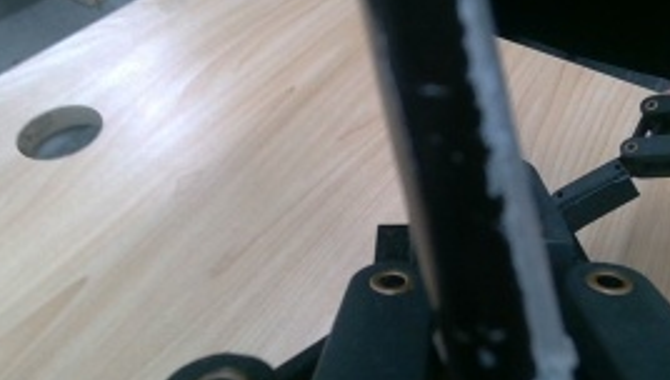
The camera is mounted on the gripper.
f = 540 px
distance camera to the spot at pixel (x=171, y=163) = 0.348 m
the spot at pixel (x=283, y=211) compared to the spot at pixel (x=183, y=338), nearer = The spot at pixel (x=183, y=338)
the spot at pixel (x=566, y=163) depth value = 0.329 m
